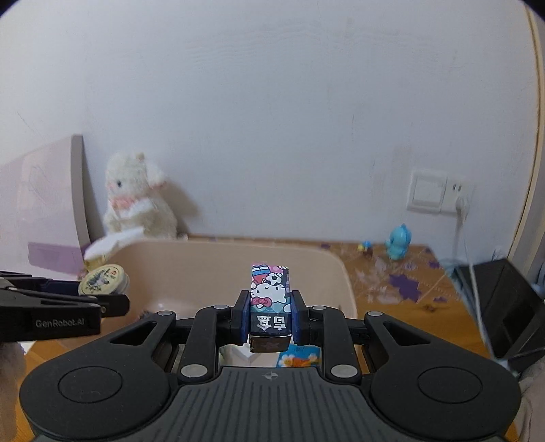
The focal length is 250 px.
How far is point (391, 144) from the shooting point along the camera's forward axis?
44.8 centimetres

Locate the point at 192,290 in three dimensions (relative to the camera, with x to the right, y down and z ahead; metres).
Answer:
(-0.120, 0.078, 0.359)

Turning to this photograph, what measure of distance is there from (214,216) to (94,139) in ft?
1.280

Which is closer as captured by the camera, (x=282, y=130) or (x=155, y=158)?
(x=282, y=130)

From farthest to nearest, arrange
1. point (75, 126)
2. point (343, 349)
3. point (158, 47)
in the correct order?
point (75, 126)
point (158, 47)
point (343, 349)

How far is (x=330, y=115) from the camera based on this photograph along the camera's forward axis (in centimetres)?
43.8

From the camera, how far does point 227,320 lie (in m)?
0.100

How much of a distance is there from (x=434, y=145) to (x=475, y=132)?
0.401ft

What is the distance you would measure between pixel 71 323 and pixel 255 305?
0.108 meters

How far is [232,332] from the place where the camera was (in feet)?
0.305

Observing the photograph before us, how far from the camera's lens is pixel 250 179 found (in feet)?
1.704

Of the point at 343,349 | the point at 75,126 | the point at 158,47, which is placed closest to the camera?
the point at 343,349

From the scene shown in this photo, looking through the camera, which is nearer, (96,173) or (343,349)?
(343,349)

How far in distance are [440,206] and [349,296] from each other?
41.8cm

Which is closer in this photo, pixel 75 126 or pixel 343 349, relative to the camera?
pixel 343 349

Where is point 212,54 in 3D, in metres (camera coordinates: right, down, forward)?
(-0.122, -0.366, 0.397)

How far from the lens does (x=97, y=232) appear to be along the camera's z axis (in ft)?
2.072

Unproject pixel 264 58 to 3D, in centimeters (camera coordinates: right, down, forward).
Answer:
(-1.7, -34.3, 39.5)

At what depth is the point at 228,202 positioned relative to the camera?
21.70 inches

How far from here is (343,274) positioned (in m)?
0.262

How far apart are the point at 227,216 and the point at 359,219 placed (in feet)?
0.966

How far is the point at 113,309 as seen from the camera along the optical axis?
0.518 ft

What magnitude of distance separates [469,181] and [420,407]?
61.1cm
